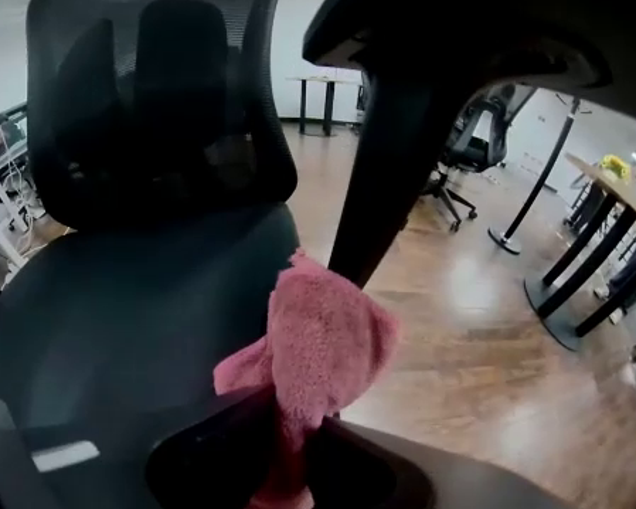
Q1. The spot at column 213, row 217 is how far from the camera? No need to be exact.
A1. 26 cm

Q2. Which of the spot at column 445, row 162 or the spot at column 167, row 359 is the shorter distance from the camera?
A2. the spot at column 167, row 359

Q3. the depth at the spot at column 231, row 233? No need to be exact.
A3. 23 cm

